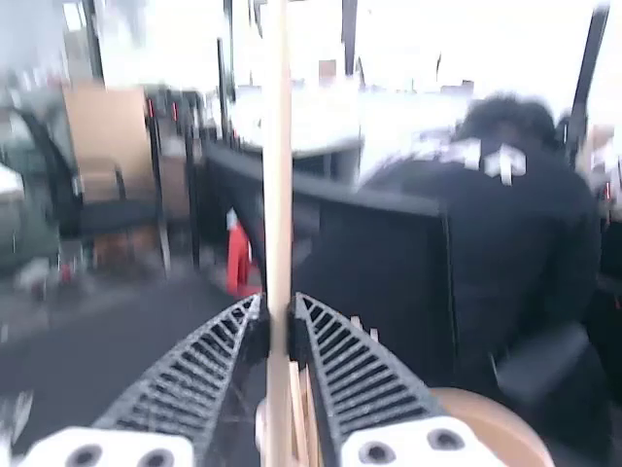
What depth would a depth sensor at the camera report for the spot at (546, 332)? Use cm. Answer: 80.1
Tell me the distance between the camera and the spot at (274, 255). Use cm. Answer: 12.6
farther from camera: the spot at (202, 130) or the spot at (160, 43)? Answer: spot at (160, 43)
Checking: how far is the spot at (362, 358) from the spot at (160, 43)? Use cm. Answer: 287.0
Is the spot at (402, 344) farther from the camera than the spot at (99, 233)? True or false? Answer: False.
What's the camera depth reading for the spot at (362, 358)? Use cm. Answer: 9.9
